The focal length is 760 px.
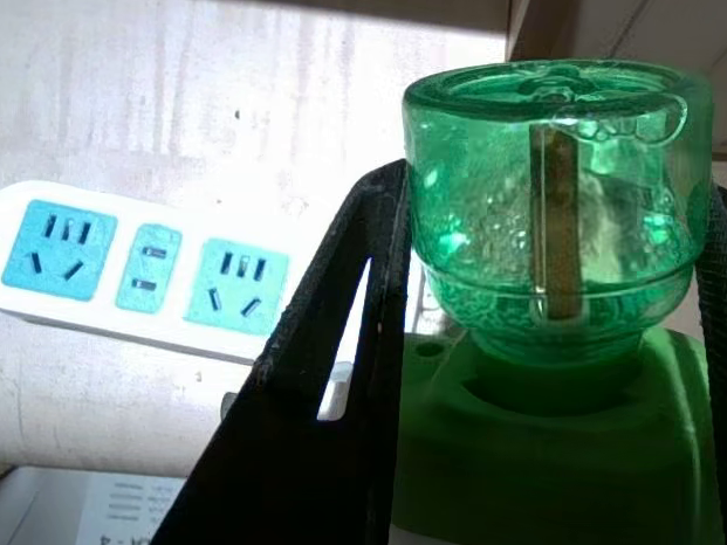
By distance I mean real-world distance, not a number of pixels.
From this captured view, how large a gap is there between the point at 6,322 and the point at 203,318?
83 millimetres

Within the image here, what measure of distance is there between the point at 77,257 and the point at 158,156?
2.25 inches

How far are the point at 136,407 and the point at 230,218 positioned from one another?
3.24 inches

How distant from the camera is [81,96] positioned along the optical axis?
13.68 inches

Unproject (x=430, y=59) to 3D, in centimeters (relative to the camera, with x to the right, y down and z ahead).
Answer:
(3.1, -9.7, 33.9)

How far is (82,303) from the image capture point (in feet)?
0.994

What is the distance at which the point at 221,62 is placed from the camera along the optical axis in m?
0.347

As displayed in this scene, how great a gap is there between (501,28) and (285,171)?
0.393 feet

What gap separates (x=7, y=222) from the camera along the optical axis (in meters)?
0.312

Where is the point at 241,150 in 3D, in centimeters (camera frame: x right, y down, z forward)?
(-5.0, -5.3, 33.5)

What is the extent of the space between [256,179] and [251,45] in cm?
6.6

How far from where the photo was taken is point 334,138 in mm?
334

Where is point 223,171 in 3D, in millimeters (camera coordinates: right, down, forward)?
(-58, -43, 333)

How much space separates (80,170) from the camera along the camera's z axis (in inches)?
13.33

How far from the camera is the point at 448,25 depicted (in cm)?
34.3

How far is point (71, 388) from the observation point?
31.9 centimetres

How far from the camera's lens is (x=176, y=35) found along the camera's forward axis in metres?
0.351
